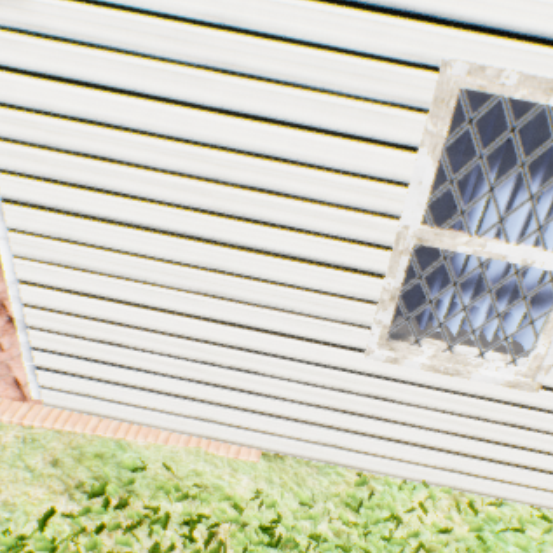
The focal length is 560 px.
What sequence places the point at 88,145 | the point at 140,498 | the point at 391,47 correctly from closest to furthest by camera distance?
the point at 391,47, the point at 88,145, the point at 140,498

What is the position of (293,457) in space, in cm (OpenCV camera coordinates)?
(13, 128, 376)

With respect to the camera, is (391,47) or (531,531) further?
(531,531)

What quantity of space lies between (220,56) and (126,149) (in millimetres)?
658

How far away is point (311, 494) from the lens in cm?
347

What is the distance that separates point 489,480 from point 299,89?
8.88 ft

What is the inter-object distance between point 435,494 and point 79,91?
122 inches

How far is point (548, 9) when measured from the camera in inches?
90.0

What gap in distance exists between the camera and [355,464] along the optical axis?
3.67 m

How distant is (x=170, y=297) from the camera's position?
3285 millimetres

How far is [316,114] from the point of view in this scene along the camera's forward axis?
2647 mm

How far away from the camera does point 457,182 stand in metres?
3.02

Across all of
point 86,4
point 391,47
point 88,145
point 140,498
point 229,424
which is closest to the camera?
point 391,47

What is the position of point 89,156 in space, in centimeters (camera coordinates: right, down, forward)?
(-91, -57, 296)

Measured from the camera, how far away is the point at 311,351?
3280mm

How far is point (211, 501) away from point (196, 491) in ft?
0.41

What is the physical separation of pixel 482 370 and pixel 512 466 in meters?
0.82

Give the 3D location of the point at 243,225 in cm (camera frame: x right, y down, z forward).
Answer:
(-16, -24, 298)

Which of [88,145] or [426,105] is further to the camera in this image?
[88,145]

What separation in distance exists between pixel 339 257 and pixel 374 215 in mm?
291

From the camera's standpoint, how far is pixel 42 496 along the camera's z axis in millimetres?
3266

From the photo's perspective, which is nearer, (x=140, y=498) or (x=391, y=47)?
(x=391, y=47)

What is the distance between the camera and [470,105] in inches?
111
